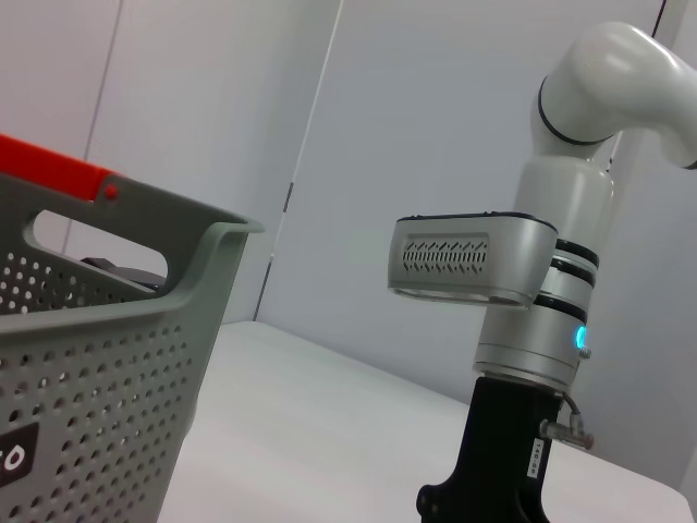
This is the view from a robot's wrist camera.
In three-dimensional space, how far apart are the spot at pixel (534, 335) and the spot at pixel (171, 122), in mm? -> 448
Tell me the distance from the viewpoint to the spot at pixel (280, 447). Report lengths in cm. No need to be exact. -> 57
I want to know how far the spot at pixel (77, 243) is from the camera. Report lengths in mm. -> 608
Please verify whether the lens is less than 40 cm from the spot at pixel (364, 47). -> No.
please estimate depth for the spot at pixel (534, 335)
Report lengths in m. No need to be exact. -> 0.37
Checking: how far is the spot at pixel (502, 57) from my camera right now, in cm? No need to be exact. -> 86
